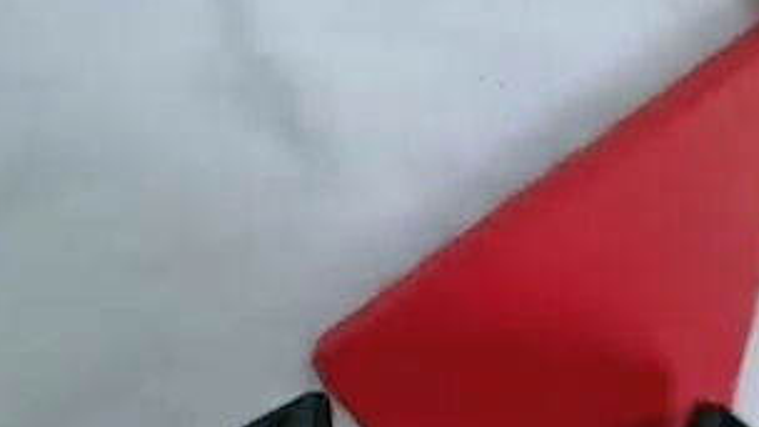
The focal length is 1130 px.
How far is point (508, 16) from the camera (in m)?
0.125
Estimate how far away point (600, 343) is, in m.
0.127
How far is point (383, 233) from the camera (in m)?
0.136
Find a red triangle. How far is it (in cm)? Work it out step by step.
Position in the image: (525, 375)
Edge pixels: (382, 294), (735, 382)
Span in the image = sqrt((735 - 382)**2 + (382 - 294)**2) = 364 px
True span ~ 4.2 cm
Depth = focal length * true span / span in the image = 1130 * 4.2 / 364 = 13.0 cm
